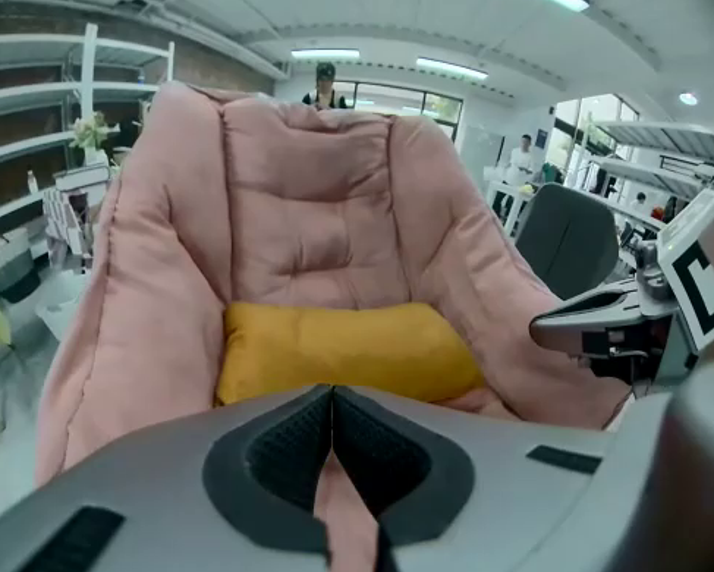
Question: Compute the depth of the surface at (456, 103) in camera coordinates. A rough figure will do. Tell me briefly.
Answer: I'd estimate 151 inches.

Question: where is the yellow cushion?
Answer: on the pink armchair

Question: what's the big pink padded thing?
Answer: an armchair

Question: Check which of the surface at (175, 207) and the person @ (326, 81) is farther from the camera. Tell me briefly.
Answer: The person @ (326, 81) sits farther back.

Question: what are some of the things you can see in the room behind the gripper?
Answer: armchair, cushion, shelves, flowers, people, ceiling lights

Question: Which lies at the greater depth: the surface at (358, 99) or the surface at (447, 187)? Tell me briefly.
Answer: That's the surface at (358, 99).

